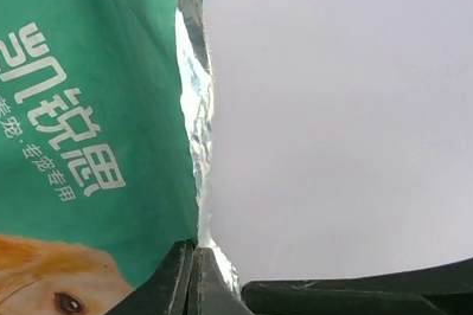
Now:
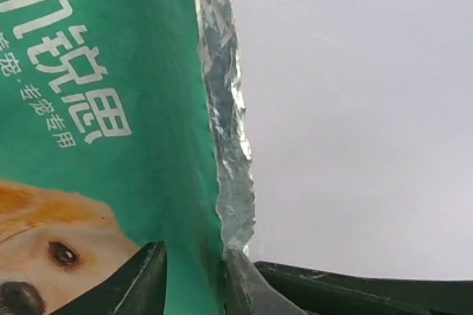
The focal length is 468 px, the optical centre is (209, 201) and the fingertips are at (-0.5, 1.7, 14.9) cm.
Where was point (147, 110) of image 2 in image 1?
[139, 162]
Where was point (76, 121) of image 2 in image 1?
[75, 175]
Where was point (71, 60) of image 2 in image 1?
[68, 120]
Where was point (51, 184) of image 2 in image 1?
[55, 236]
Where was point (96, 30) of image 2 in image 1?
[89, 91]
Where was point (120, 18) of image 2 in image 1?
[109, 79]
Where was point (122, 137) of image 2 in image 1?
[118, 189]
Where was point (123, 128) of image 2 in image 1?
[118, 180]
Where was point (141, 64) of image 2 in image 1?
[131, 120]
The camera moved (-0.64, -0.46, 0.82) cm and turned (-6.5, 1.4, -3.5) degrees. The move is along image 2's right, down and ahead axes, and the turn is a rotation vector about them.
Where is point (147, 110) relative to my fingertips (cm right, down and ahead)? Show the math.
In image 1: (139, 162)
Lens distortion: small
Without the rotation = (139, 162) rotated by (6.5, -1.4, 3.5) degrees = (130, 103)
Parallax in x = 130 − 147 = -17 px
Pixels from centre = 130 − 209 = -79 px
Depth = (focal length × move right − pixels from centre × move ahead) / parallax = (468 × (-0.64) − (-79) × 0.82) / (-17) = (-299.52 − (-64.78)) / (-17) = -234.74 / (-17) = 13.8 cm
Right of the camera = (x − centre x) × depth / focal length = (147 − 209) × 13.8 / 468 = -1.8 cm
Down from the camera = (y − centre y) × depth / focal length = (110 − 201) × 13.8 / 468 = -2.7 cm
Offset = (right, down, depth) − fingertips = (-1.8, -2.7, 13.8) − (-0.5, 1.7, 14.9) = (-1.3, -4.4, -1.1) cm
Between the fingers? no
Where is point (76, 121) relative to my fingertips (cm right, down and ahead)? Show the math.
In image 1: (75, 175)
Lens distortion: small
Without the rotation = (75, 175) rotated by (6.5, -1.4, 3.5) degrees = (64, 112)
Parallax in x = 64 − 76 = -12 px
Pixels from centre = 64 − 209 = -145 px
Depth = (focal length × move right − pixels from centre × move ahead) / parallax = (468 × (-0.64) − (-145) × 0.82) / (-12) = (-299.52 − (-118.9)) / (-12) = -180.62 / (-12) = 15.1 cm
Right of the camera = (x − centre x) × depth / focal length = (76 − 209) × 15.1 / 468 = -4.3 cm
Down from the camera = (y − centre y) × depth / focal length = (121 − 201) × 15.1 / 468 = -2.6 cm
Offset = (right, down, depth) − fingertips = (-4.3, -2.6, 15.1) − (-0.5, 1.7, 14.9) = (-3.8, -4.3, 0.2) cm
Between the fingers? no
